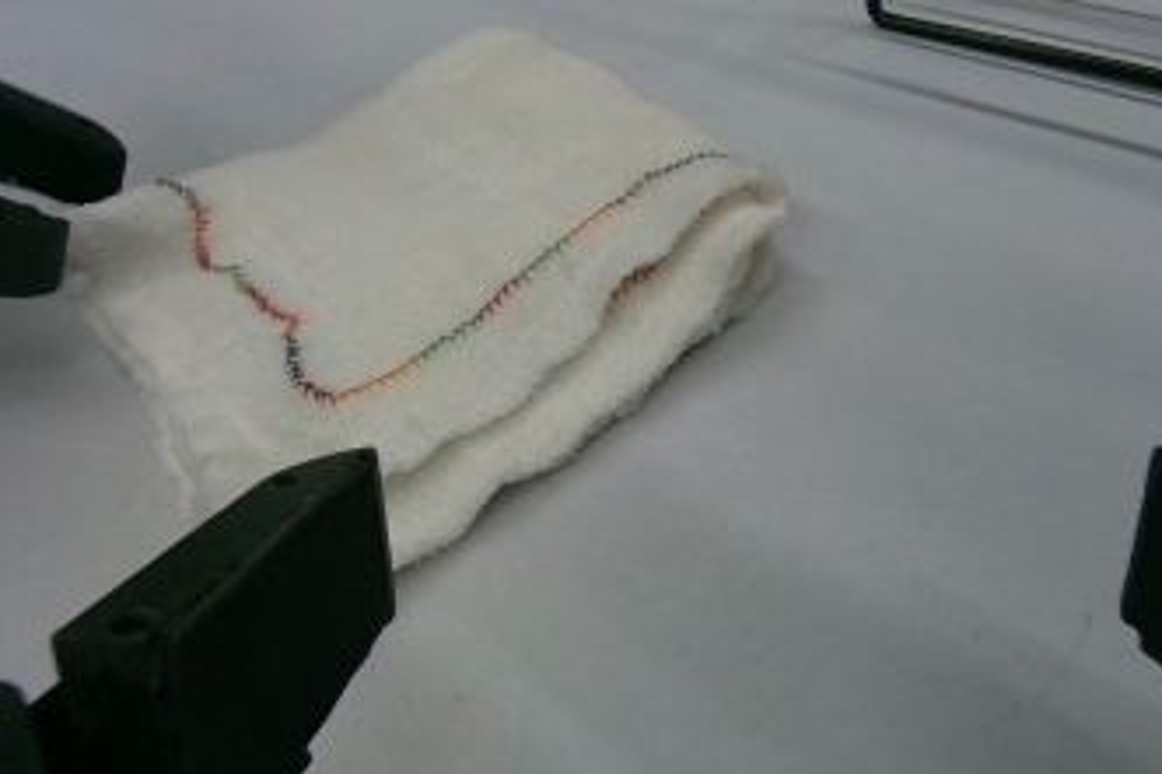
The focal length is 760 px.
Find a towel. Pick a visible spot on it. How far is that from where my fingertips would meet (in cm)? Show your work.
Where the fingertips would meet: at (744, 464), depth ≈ 11.2 cm
Towel: at (432, 278), depth ≈ 17.6 cm
Forward = object depth - fingertip depth = 17.6 - 11.2 = 6.4 cm
Right of the fingertips ≈ -6.7 cm
Down from the fingertips ≈ -3.9 cm
Straight-line distance = √(forward² + right² + down²) = √(6.4² + (-6.7)² + (-3.9)²) = 10.1 cm
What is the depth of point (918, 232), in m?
0.180
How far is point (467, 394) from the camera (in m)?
0.159
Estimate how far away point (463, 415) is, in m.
0.158
